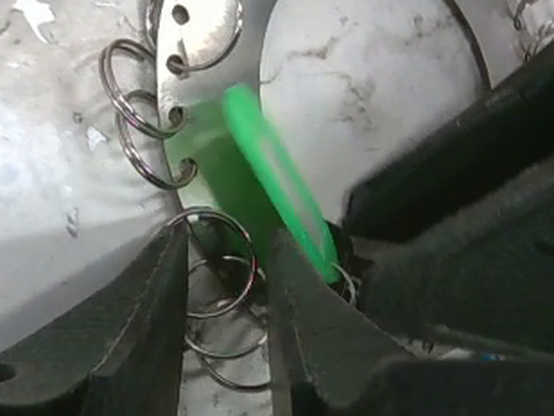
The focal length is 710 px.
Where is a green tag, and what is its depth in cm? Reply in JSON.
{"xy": [260, 146], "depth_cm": 15.2}
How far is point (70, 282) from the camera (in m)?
0.14
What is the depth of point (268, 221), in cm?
16.2
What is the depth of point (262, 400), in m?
0.16
